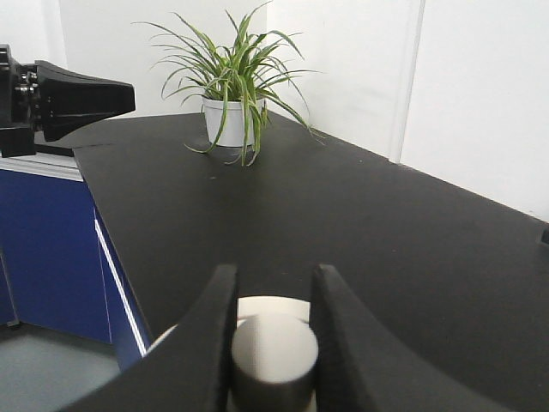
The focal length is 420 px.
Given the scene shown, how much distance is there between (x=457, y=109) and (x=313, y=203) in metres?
0.398

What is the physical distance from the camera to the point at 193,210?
805 millimetres

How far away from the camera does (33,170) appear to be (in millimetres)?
1227

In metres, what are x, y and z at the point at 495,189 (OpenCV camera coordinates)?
(0.466, -0.005, 0.905)

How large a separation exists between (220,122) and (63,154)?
43.9cm

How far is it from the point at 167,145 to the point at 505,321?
0.919 metres

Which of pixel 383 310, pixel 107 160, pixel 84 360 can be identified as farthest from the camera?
pixel 84 360

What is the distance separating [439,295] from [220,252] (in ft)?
1.074

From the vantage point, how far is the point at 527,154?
2.728ft

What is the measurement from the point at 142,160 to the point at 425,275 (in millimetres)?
732

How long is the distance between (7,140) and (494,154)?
2.902 ft

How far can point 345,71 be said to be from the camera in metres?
1.247

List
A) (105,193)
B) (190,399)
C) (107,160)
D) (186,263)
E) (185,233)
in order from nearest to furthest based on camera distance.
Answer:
(190,399) < (186,263) < (185,233) < (105,193) < (107,160)

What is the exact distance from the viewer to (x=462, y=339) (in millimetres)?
511

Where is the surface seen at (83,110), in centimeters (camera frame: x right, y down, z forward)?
(-15.0, -6.3, 33.0)

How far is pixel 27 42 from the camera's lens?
5.829 ft

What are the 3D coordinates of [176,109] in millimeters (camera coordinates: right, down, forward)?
(-360, -297, 1525)

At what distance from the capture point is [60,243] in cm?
131.9

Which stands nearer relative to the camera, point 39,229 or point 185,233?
point 185,233

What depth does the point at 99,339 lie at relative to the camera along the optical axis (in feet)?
4.736

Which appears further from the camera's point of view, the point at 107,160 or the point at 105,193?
the point at 107,160

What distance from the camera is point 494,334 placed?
0.521 metres

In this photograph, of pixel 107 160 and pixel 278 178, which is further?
pixel 107 160
